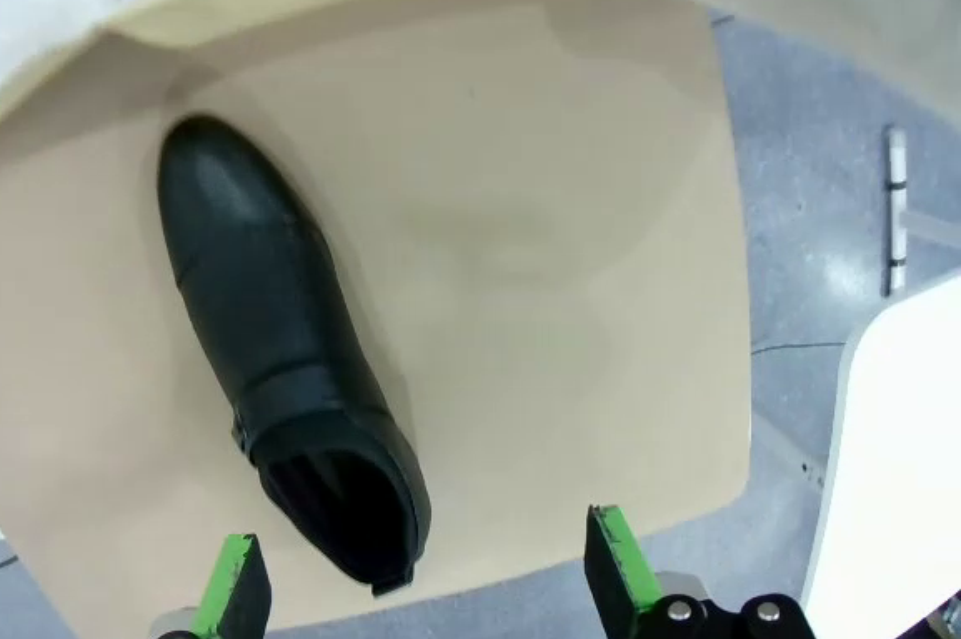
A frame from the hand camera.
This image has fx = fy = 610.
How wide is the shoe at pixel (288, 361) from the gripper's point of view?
2.9 inches

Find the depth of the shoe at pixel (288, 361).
10.7 inches

